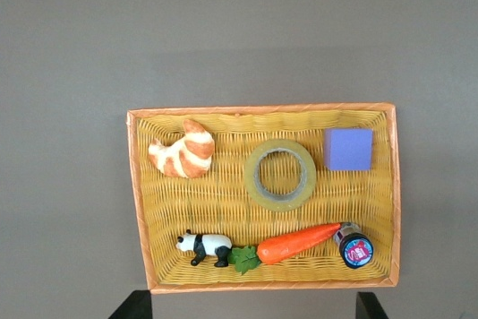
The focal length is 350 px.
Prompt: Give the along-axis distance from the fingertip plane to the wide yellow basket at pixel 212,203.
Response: Approx. 42.1 centimetres.

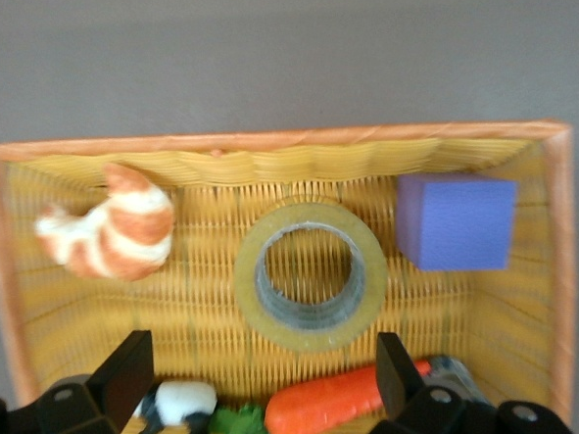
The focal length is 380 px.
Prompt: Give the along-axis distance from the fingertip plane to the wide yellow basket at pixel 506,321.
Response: Approx. 13.3 centimetres.

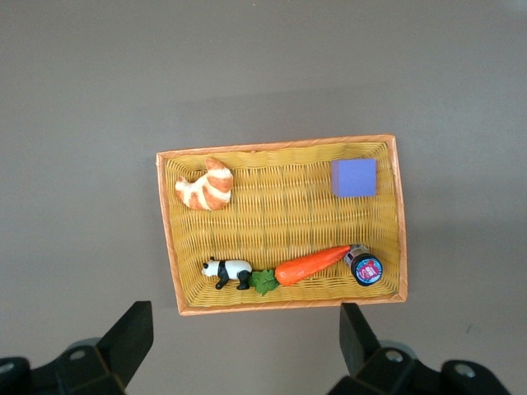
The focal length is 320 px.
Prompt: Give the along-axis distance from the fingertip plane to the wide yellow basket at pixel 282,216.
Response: Approx. 42.8 centimetres.

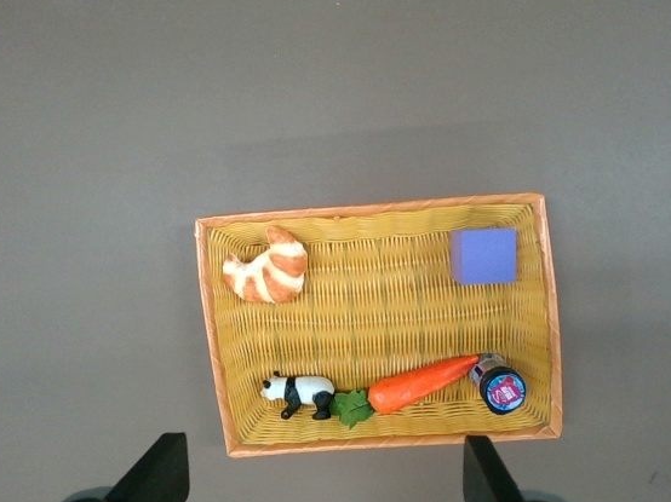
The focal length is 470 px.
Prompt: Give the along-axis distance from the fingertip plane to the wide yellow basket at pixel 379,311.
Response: Approx. 43.0 centimetres.

